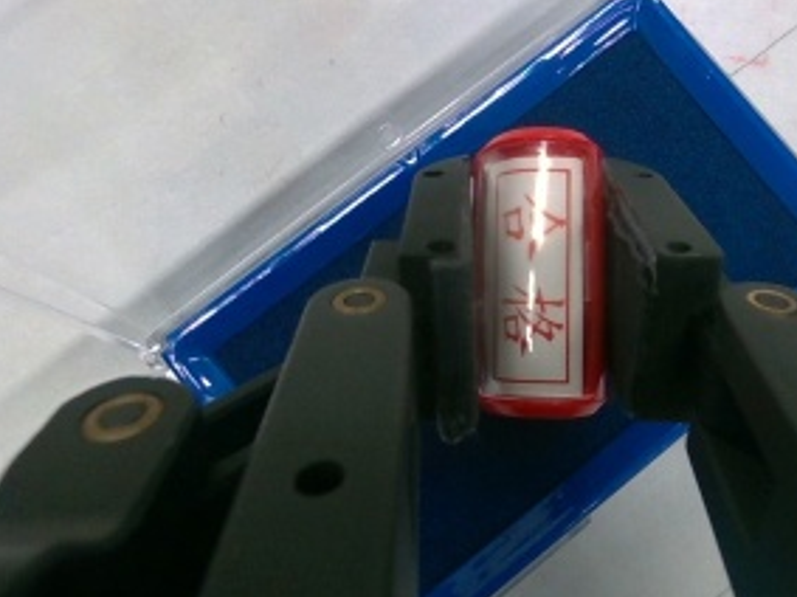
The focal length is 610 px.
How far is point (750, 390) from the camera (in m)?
0.069
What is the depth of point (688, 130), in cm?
13.5
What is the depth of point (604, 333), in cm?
10.2
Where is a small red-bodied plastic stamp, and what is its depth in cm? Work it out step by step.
Pixel: (536, 164)
Opposite edges: (537, 128), (537, 415)
Size in pixels = 415 − 128 = 287 px
Physical size ≈ 4.8 cm
Distance from the camera = focal length × physical size / size in pixels = 610 × 4.8 / 287 = 10.2 cm
